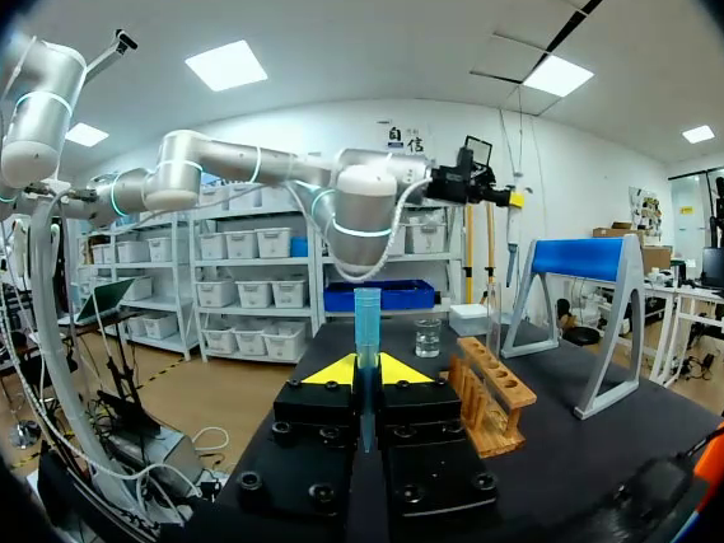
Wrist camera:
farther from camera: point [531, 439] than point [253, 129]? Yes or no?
no
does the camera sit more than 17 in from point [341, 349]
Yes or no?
yes
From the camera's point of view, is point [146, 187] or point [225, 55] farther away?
Point [225, 55], by depth.
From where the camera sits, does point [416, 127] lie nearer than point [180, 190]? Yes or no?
no
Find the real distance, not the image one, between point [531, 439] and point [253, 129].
My estimate is 126.3 in.
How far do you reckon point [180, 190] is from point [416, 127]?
Straight line: 100.9 in.
